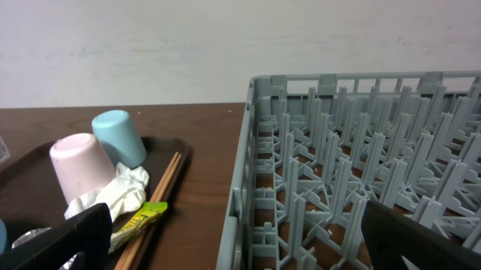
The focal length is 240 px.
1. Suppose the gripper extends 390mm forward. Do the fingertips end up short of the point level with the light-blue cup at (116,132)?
no
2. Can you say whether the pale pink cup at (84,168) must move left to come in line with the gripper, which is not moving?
no
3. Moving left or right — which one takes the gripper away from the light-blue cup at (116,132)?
right
